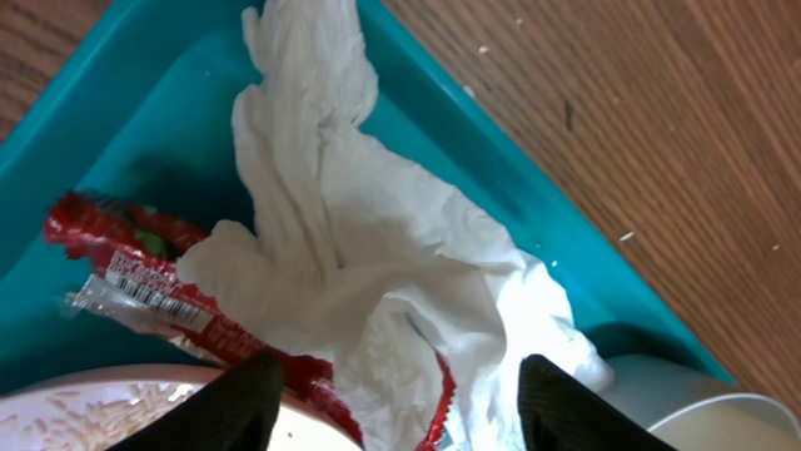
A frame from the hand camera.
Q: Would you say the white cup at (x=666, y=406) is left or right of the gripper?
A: Right
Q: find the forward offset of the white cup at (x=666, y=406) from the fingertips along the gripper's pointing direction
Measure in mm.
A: 30 mm
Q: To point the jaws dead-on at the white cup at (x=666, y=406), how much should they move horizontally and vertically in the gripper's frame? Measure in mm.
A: 95 mm to the right / 48 mm down
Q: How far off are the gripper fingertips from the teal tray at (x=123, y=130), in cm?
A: 10.4 cm
